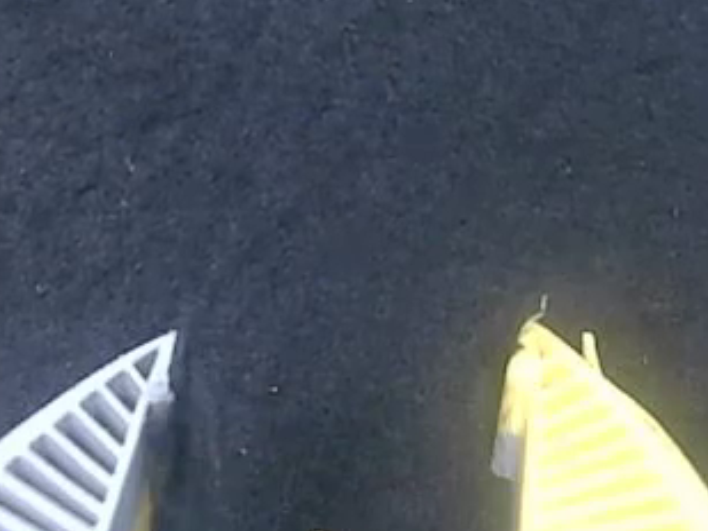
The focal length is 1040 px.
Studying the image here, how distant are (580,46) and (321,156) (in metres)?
0.070

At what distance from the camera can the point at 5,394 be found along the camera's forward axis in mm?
178

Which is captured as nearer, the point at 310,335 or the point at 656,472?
the point at 656,472

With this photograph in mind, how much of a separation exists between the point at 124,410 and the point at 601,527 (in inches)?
2.04

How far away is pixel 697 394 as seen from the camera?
21.3 cm

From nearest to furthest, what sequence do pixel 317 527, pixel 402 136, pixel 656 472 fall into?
pixel 656 472, pixel 317 527, pixel 402 136

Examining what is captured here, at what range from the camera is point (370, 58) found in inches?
8.77

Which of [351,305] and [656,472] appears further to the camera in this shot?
[351,305]

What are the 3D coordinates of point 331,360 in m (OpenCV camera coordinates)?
(-0.004, 0.018, 0.195)

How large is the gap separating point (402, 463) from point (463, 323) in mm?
31

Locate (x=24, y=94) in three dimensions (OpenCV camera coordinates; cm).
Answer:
(-6.4, -3.3, 19.9)

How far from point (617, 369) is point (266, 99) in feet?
0.292

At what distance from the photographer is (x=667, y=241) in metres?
0.225

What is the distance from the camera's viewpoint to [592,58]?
23.8cm

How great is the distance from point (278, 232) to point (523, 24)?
0.263ft

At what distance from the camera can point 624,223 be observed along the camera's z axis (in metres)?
0.224

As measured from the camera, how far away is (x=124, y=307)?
189mm

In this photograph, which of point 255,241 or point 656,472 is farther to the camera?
point 255,241

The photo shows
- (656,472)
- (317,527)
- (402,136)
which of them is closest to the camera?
(656,472)

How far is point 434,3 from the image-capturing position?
0.765 ft

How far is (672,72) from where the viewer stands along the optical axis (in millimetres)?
243

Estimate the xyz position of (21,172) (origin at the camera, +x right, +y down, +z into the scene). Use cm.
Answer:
(-6.3, -1.7, 19.3)

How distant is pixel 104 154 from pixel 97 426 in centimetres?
9.8
